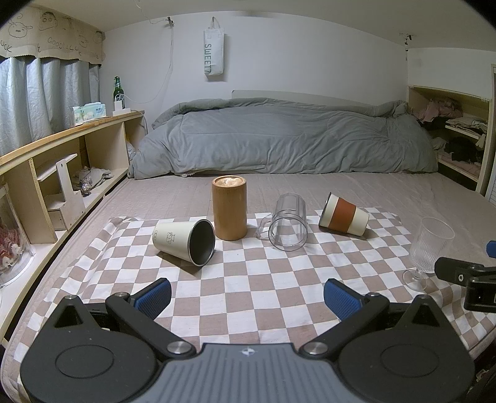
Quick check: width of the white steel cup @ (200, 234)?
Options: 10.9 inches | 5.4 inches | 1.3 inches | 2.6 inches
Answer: 2.6 inches
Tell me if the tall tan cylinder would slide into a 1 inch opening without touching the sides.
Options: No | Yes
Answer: No
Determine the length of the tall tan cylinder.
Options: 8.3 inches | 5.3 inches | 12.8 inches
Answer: 5.3 inches
